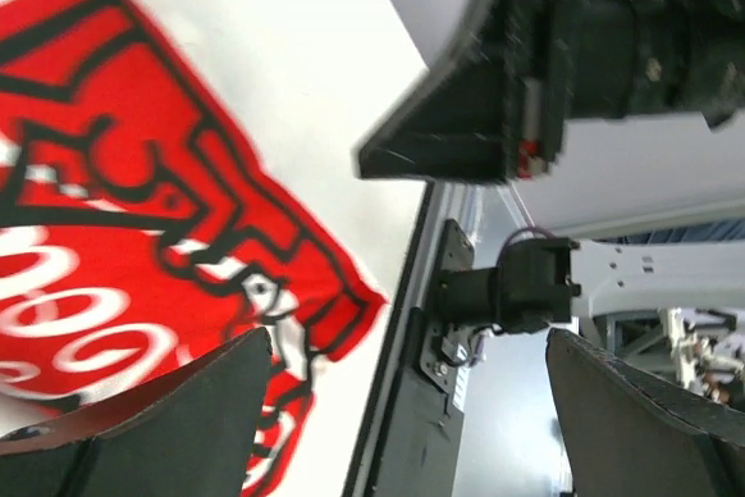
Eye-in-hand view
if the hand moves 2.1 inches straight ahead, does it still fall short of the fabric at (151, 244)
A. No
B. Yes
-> B. Yes
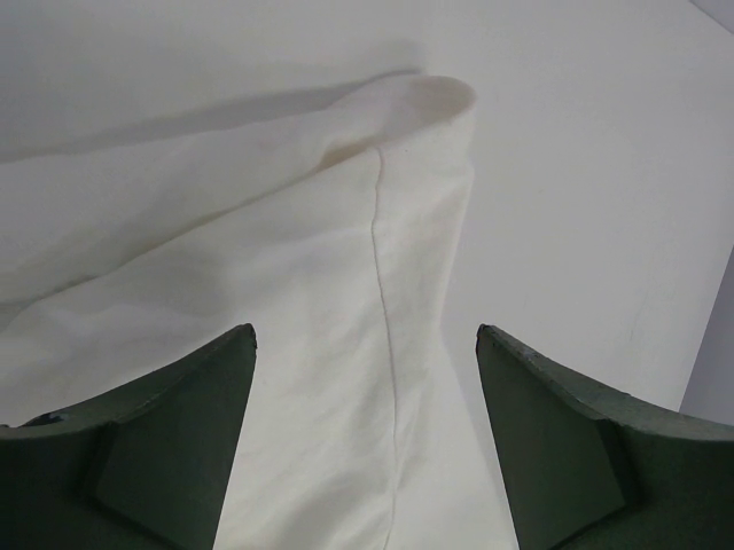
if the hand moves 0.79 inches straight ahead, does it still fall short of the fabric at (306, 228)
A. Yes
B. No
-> A. Yes
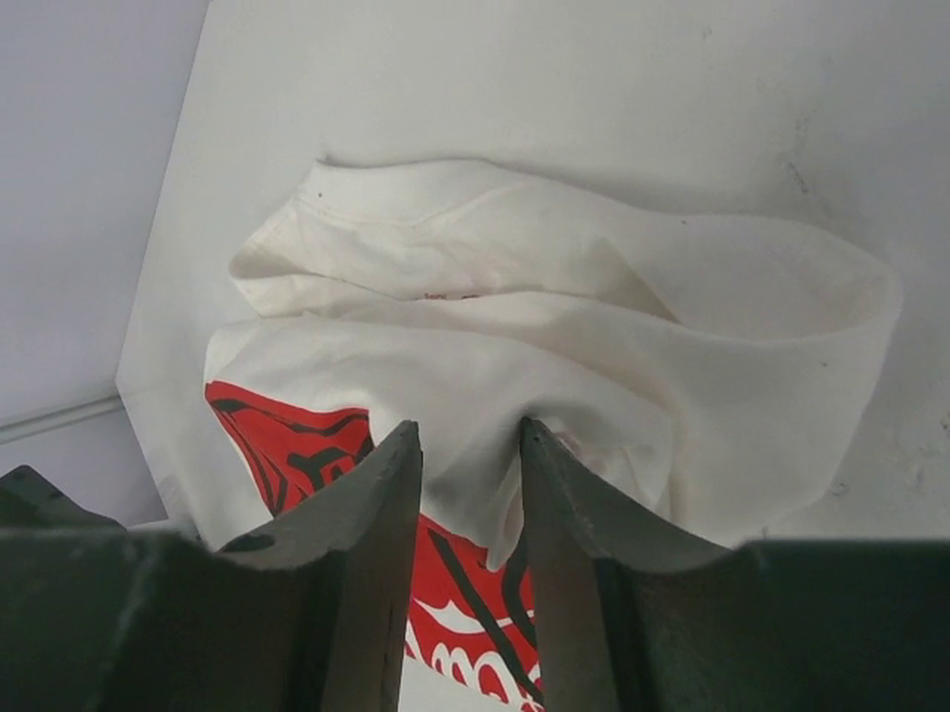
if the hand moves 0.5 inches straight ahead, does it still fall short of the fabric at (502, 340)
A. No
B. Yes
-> B. Yes
